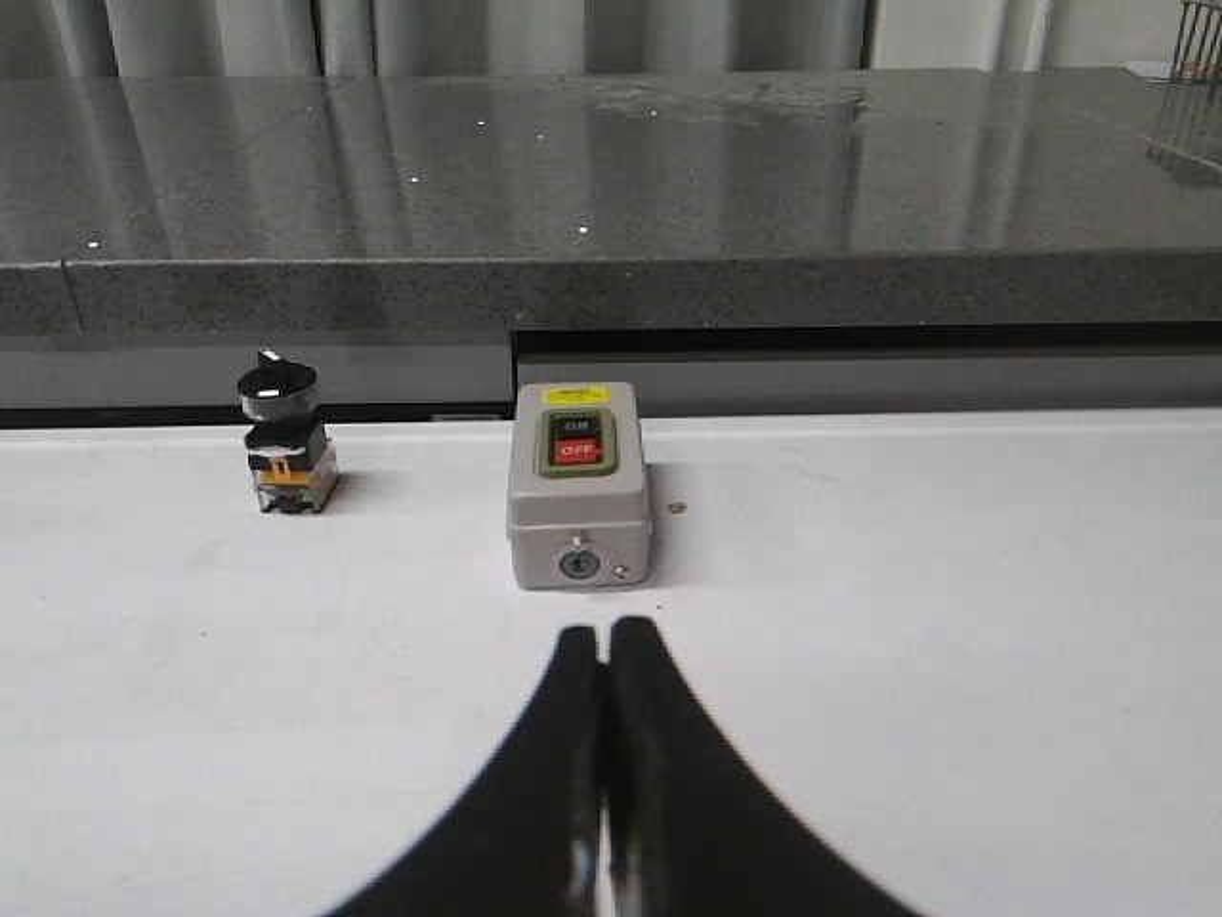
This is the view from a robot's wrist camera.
<question>Can you estimate how wide the grey switch box at pixel x=581, y=486 actually is? (in centimeters) No need to be exact. Number only.</question>
<answer>6</answer>
